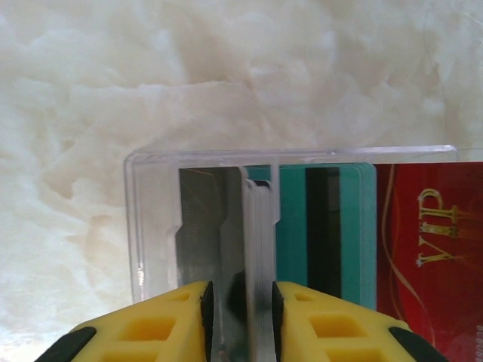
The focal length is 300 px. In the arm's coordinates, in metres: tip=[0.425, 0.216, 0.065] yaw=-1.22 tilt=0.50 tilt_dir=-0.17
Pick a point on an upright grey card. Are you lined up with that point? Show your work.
Upright grey card: pixel (258, 226)
Going straight down, the gripper lands at: (243, 296)
Gap right in the picture ≈ 0.003 m
Gap up in the picture ≈ 0.022 m
Picture right, in the arm's axes = (cos(yaw), sin(yaw)) = (cos(-1.22), sin(-1.22)) = (0.344, -0.939)
Picture up, in the arm's axes = (-sin(yaw), cos(yaw)) = (0.939, 0.344)
Move = gap right · picture right + gap up · picture up = 0.003 · (0.344, -0.939) + 0.022 · (0.939, 0.344) = (0.022, 0.005) m
Goal = tip + move = (0.425, 0.216) + (0.022, 0.005) = (0.447, 0.221) m
Distance to move = √(0.022² + 0.005²) = 0.023 m
Lined up (within 0.02 m)? 0.023 ≥ 0.02, so no
